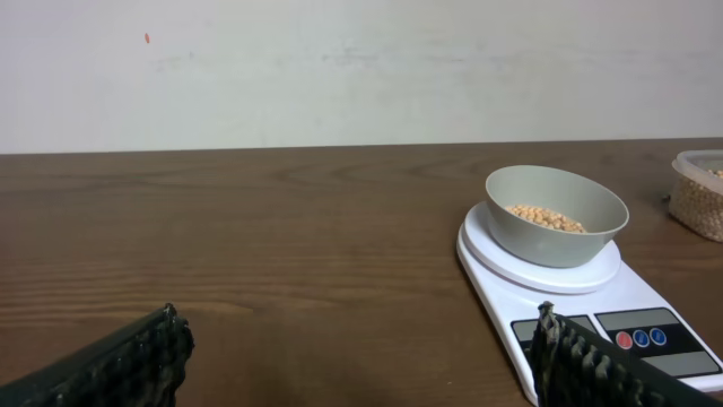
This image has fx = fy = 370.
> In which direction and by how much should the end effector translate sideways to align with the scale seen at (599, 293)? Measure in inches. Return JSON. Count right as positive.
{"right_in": 8}
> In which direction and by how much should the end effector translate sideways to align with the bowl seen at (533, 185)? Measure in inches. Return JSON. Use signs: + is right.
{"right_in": 7}
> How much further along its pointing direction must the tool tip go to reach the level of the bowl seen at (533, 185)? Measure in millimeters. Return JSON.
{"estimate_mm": 278}
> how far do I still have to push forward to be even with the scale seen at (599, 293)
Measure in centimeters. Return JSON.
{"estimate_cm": 17}
